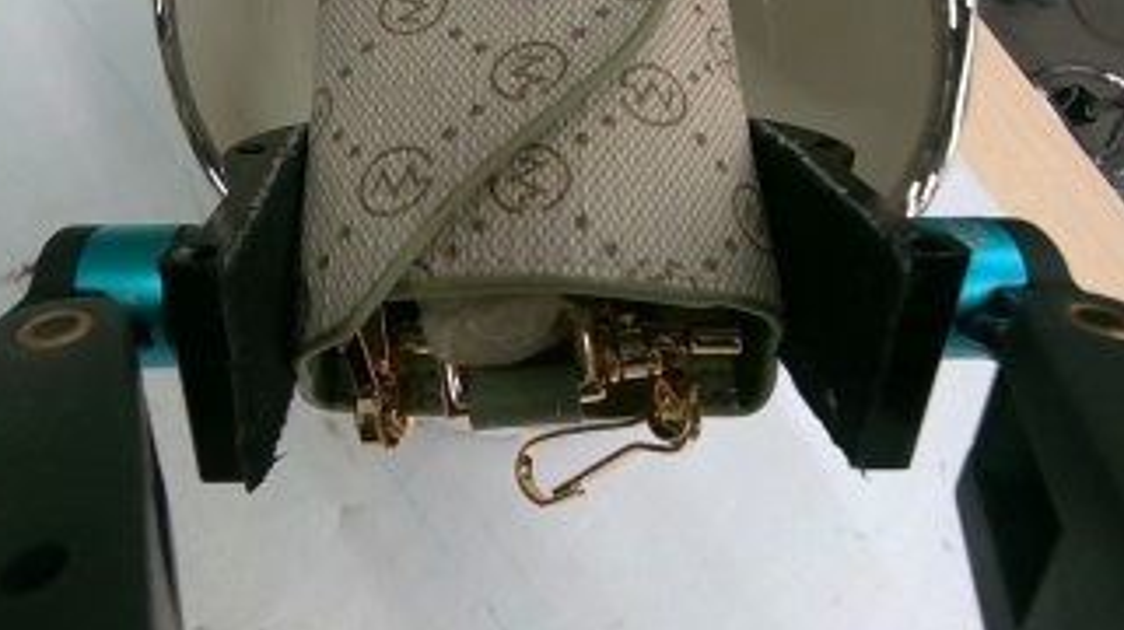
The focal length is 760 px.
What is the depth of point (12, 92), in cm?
17.8
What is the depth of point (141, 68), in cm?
18.7
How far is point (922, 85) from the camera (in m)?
0.111
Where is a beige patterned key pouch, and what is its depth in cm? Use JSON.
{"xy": [533, 208], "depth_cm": 9.0}
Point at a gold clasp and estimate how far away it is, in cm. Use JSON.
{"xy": [674, 421], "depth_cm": 9.5}
